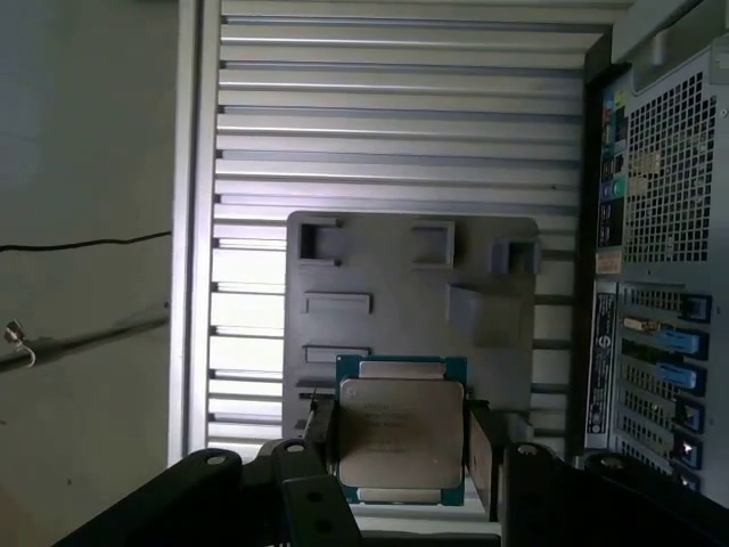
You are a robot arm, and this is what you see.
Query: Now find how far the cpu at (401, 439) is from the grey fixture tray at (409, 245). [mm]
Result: approximately 252mm
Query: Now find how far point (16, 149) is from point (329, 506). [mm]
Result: approximately 1588mm
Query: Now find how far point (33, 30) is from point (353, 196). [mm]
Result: approximately 1405mm
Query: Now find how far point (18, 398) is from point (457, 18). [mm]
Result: approximately 1508mm
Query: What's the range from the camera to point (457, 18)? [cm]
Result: approximately 39.1cm
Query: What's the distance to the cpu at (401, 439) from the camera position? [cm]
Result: approximately 15.5cm
